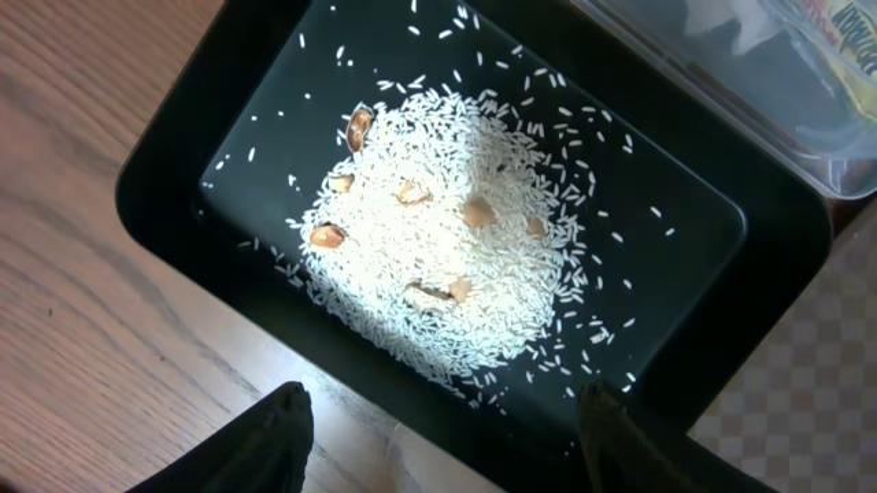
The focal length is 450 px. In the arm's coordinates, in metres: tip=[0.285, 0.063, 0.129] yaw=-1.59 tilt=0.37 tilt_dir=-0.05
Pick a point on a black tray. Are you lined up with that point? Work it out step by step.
Black tray: pixel (742, 286)
Going straight down, the gripper lands at: (437, 290)
Gap right in the picture ≈ 0.152 m
Gap up in the picture ≈ 0.005 m
Picture right, in the arm's axes = (cos(yaw), sin(yaw)) = (cos(-1.59), sin(-1.59)) = (-0.019, -1.000)
Picture up, in the arm's axes = (-sin(yaw), cos(yaw)) = (1.000, -0.019)
Move = gap right · picture right + gap up · picture up = 0.152 · (-0.019, -1.000) + 0.005 · (1.000, -0.019) = (0.002, -0.152) m
Goal = tip + move = (0.285, 0.063) + (0.002, -0.152) = (0.287, -0.089) m
Length of the move = √(0.002² + (-0.152)²) = 0.152 m
Lined up (within 0.02 m)? 0.152 ≥ 0.02, so no
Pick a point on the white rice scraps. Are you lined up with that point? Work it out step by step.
White rice scraps: pixel (452, 260)
Going straight down, the gripper lands at: (437, 290)
Gap right in the picture ≈ 0.008 m
Gap up in the picture ≈ 0.015 m
Picture right, in the arm's axes = (cos(yaw), sin(yaw)) = (cos(-1.59), sin(-1.59)) = (-0.019, -1.000)
Picture up, in the arm's axes = (-sin(yaw), cos(yaw)) = (1.000, -0.019)
Move = gap right · picture right + gap up · picture up = 0.008 · (-0.019, -1.000) + 0.015 · (1.000, -0.019) = (0.015, -0.008) m
Goal = tip + move = (0.285, 0.063) + (0.015, -0.008) = (0.300, 0.055) m
Length of the move = √(0.015² + (-0.008)²) = 0.017 m
Lined up (within 0.02 m)? 0.017 < 0.02, so yes
